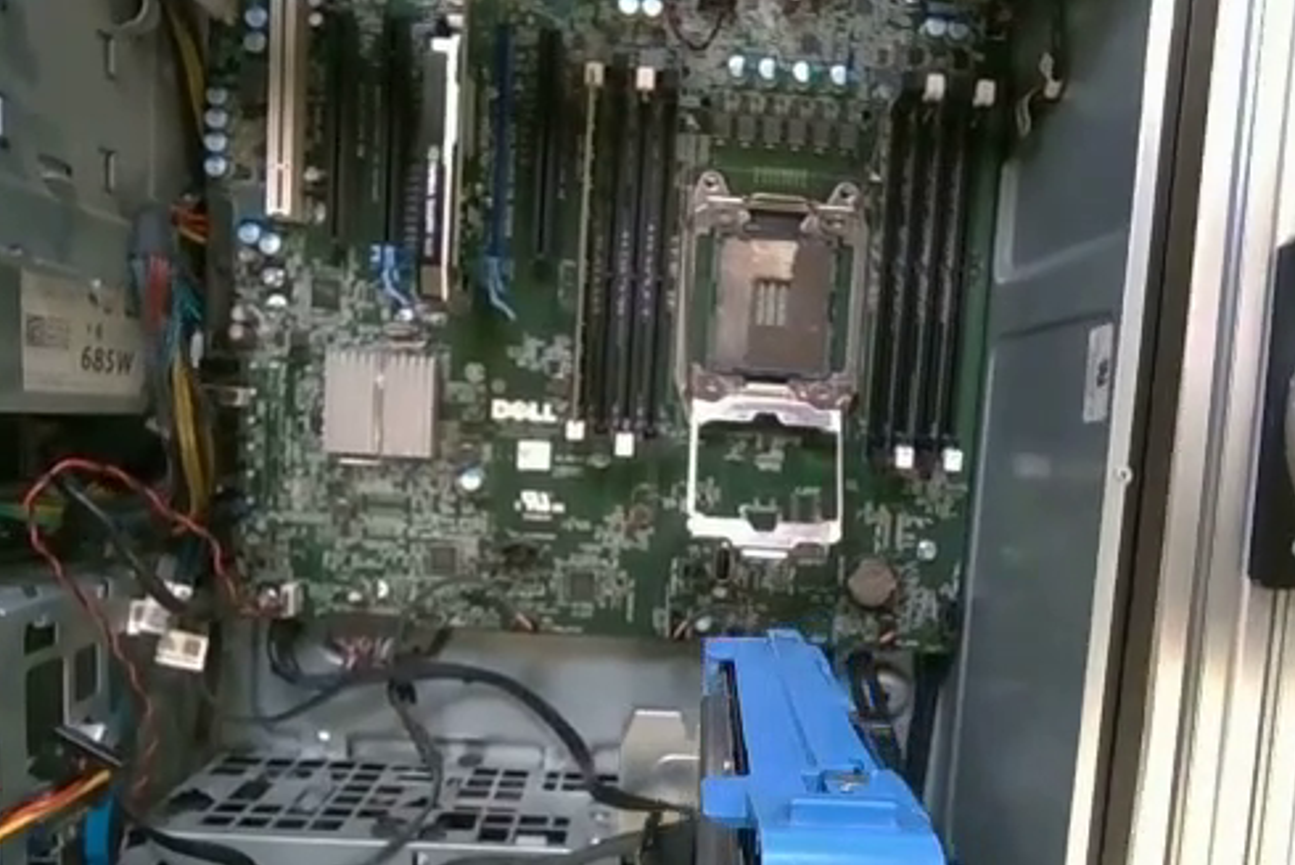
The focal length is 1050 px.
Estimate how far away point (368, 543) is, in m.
0.44
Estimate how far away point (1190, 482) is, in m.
0.49
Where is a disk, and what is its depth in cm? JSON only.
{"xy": [807, 829], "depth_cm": 11.2}
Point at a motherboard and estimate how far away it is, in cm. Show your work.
Position in the image: (625, 300)
Opposite edges: (231, 243), (986, 278)
Size in the image = √((986 − 231)² + (278 − 243)²) = 756 px
Real size ≈ 31.1 cm
Depth = focal length × real size / size in the image = 1050 × 31.1 / 756 = 43.2 cm
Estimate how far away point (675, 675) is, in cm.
46.6
